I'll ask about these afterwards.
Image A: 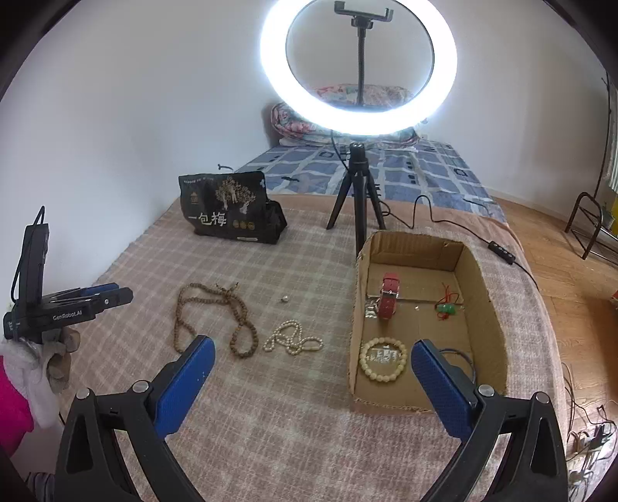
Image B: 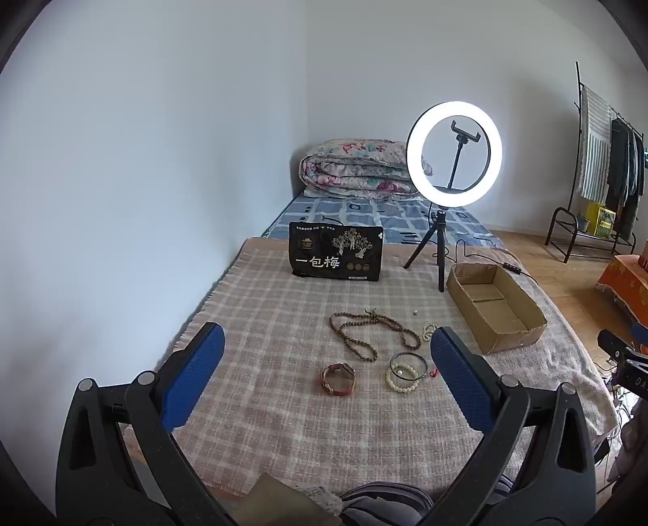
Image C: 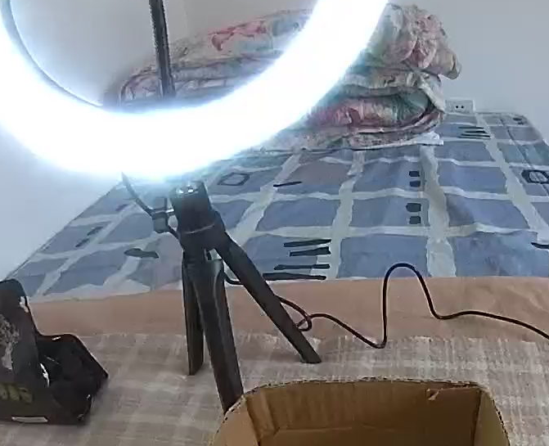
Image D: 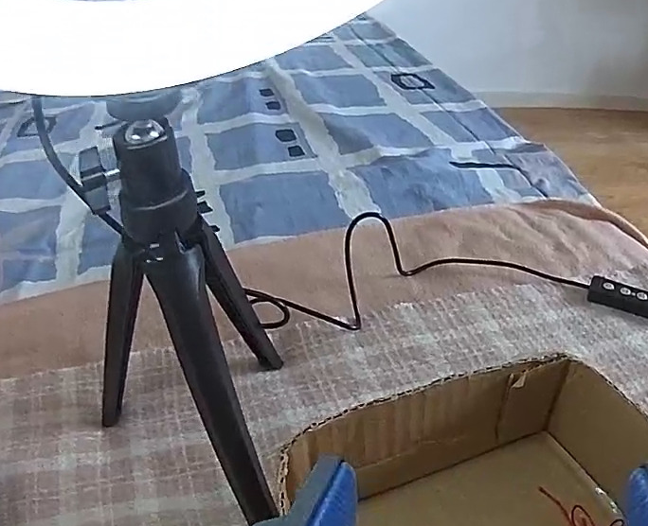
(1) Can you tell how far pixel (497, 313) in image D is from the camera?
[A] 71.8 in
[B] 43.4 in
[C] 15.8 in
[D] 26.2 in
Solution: C
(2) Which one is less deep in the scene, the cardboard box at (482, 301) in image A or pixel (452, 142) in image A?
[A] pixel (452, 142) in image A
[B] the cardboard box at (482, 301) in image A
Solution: B
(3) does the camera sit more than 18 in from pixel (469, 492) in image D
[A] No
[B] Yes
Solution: A
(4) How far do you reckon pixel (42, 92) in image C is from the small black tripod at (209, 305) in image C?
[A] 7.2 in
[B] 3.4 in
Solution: A
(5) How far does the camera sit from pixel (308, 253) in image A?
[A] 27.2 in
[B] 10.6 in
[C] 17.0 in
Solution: C
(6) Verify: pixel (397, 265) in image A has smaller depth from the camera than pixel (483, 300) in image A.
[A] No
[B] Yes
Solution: A
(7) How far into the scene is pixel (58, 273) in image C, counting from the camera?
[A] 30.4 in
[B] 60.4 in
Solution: A
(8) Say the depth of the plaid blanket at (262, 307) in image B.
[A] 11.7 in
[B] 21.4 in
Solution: B
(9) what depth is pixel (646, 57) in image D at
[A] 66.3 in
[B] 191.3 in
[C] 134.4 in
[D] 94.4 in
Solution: A
